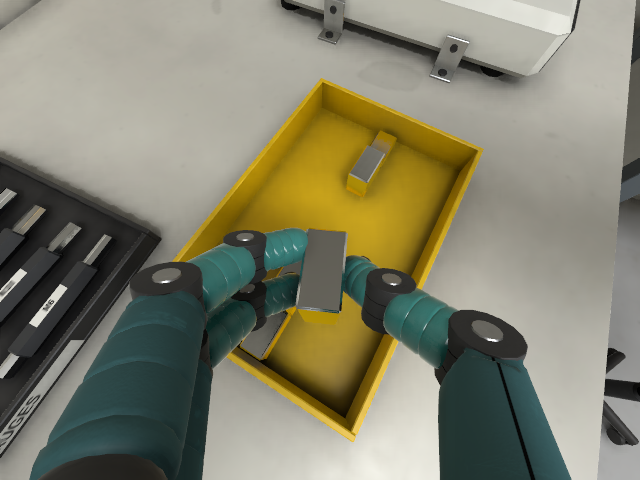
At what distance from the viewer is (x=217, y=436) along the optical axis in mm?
184

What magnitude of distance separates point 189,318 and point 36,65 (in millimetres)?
428

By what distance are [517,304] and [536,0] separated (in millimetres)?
275

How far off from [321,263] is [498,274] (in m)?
0.190

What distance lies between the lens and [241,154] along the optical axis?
26.7cm

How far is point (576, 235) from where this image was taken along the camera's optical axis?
24.3 centimetres

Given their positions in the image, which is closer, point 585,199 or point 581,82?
point 585,199

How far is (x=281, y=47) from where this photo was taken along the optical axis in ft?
1.057

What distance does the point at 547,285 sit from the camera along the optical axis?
22.6cm

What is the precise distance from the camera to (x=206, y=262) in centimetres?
8.4

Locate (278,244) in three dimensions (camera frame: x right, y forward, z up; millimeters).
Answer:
(-16, 107, -2)

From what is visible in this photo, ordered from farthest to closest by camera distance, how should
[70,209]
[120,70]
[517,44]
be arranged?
1. [120,70]
2. [517,44]
3. [70,209]

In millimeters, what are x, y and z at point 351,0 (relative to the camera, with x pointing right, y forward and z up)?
(34, 296, 259)

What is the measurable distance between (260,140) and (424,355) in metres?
0.249

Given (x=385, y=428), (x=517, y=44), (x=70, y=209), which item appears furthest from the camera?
(x=517, y=44)

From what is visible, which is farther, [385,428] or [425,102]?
[425,102]

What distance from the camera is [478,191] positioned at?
257mm

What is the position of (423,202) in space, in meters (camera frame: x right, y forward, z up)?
(0.094, 0.247, 0.034)

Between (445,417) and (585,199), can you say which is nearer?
(445,417)

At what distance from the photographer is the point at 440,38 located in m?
0.290

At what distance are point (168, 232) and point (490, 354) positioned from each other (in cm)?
24.4

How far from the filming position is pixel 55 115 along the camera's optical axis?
27.9 cm

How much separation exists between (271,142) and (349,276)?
161 mm
